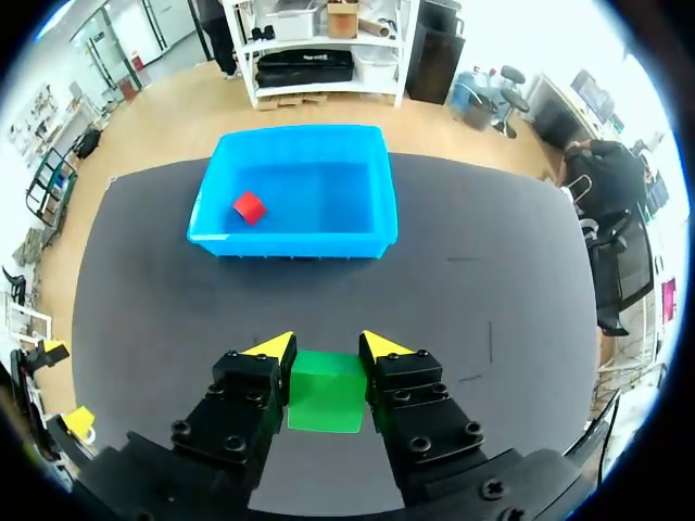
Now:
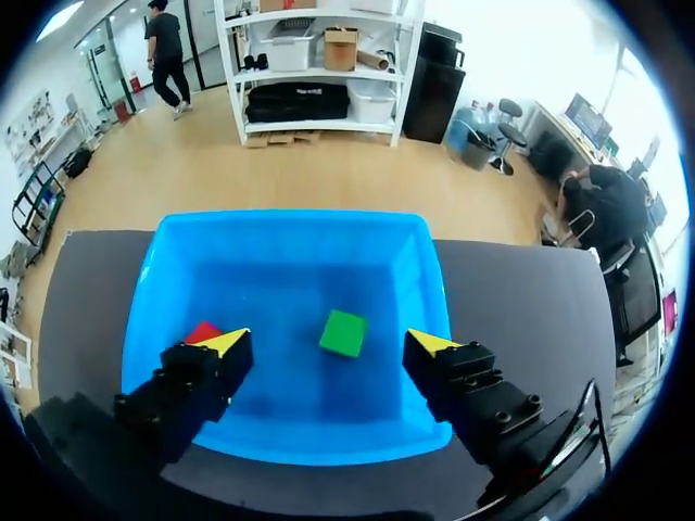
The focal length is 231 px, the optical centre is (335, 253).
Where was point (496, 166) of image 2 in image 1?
[499, 129]
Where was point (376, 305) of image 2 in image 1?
[358, 187]
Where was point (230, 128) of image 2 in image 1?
[241, 95]
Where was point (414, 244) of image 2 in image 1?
[377, 144]
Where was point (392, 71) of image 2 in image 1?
[393, 37]
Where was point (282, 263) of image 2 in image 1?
[299, 164]
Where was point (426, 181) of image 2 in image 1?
[428, 138]
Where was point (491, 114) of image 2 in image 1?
[493, 79]
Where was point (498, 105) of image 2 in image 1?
[501, 72]
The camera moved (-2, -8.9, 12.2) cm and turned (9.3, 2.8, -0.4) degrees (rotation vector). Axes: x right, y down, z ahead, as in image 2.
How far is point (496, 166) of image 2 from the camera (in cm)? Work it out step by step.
Same point in image 1: (499, 129)
Lens distortion: too large to triangulate
Depth ≈ 156.2 cm
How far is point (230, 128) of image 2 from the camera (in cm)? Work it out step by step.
Same point in image 1: (241, 95)
Lens distortion: too large to triangulate
Depth ≈ 164.7 cm
